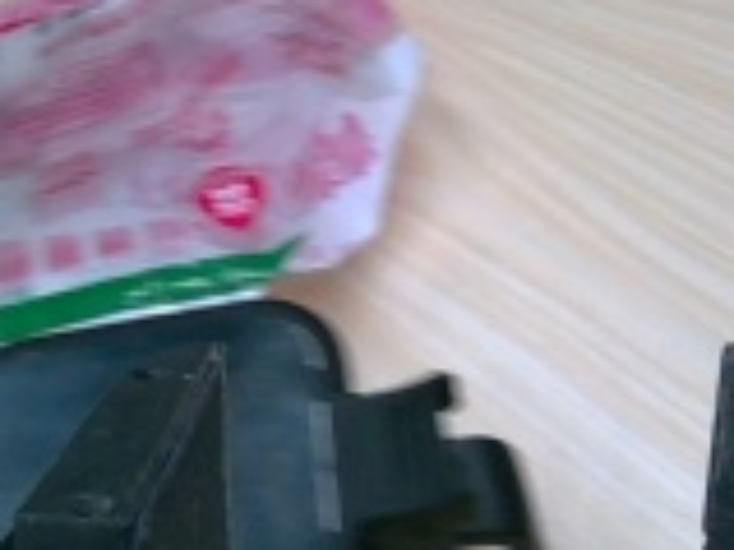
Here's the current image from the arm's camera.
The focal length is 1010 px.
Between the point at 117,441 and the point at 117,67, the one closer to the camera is the point at 117,441.
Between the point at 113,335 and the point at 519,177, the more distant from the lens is the point at 519,177.
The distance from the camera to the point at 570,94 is 13.2 inches.
